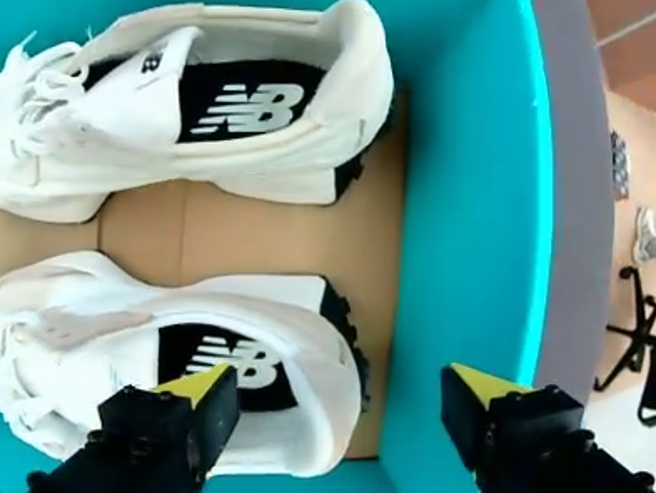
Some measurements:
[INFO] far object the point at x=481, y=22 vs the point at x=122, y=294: the point at x=122, y=294
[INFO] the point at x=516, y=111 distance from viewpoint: 11.1 centimeters
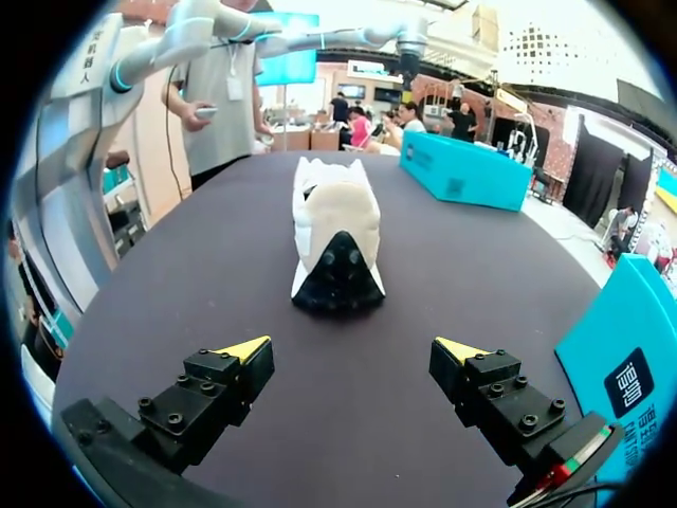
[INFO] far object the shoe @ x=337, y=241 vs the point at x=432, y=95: the point at x=432, y=95
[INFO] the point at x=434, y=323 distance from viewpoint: 20.6 centimeters
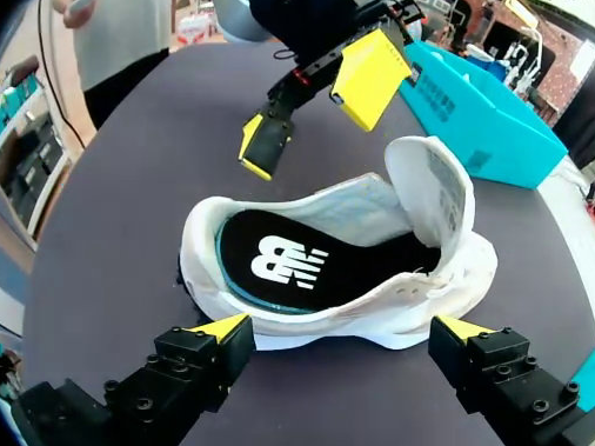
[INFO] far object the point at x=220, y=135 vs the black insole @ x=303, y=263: the point at x=220, y=135
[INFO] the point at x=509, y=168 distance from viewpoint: 32.8 centimeters
